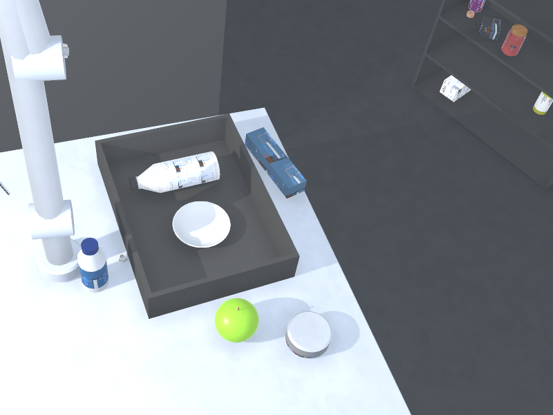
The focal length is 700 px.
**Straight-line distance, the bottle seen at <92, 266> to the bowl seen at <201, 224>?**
Measured point to point, the bottle seen at <92, 266> and the bowl seen at <201, 224> are 0.27 m apart.

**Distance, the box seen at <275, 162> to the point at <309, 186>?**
The direct distance between the box seen at <275, 162> and the point at <309, 186> works out to 1.00 m.

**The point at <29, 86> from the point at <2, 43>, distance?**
The Euclidean distance from the point at <29, 86> to the point at <2, 43> measures 0.07 m.

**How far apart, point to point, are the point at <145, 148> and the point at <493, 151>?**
distance from the point at <145, 148> to the point at <493, 151> is roughly 1.67 m

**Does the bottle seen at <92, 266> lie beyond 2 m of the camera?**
no

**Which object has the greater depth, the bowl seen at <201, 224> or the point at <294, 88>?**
From the camera's viewpoint, the farther of the bowl seen at <201, 224> and the point at <294, 88> is the point at <294, 88>.

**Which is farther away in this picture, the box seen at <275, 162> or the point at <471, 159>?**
In terms of distance to the camera, between the box seen at <275, 162> and the point at <471, 159> the larger belongs to the point at <471, 159>.

